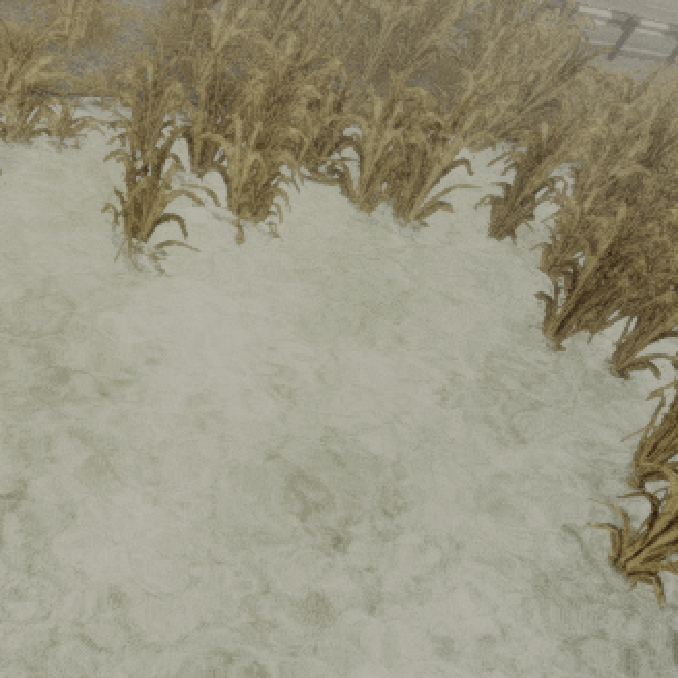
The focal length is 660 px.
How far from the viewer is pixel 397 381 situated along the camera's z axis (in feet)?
20.7

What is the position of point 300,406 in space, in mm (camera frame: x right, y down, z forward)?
(-362, 570, 5711)

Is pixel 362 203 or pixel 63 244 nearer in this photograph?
pixel 63 244

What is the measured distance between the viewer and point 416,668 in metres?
4.45

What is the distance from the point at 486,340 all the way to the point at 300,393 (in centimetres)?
233

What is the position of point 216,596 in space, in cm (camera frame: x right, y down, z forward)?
(-83, 168, 431)

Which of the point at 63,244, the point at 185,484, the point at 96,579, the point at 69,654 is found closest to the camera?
the point at 69,654

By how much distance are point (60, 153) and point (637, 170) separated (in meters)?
6.49

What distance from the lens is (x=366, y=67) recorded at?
964 centimetres

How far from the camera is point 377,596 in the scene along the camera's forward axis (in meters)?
4.72

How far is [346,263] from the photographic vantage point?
7395 mm

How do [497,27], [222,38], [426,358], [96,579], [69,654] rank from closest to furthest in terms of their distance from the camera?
1. [69,654]
2. [96,579]
3. [426,358]
4. [222,38]
5. [497,27]

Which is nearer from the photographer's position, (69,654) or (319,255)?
(69,654)

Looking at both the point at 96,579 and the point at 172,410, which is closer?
the point at 96,579

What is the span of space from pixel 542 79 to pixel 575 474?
227 inches

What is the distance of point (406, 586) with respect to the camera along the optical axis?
4844 mm

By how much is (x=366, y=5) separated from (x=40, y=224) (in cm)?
543

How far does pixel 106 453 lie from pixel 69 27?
5.10 meters

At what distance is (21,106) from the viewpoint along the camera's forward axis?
5650 millimetres

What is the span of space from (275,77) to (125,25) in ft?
8.97

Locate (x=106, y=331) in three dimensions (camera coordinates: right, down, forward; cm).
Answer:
(-203, -6, 549)

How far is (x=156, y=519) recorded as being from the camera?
451cm

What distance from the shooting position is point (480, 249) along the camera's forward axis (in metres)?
8.42
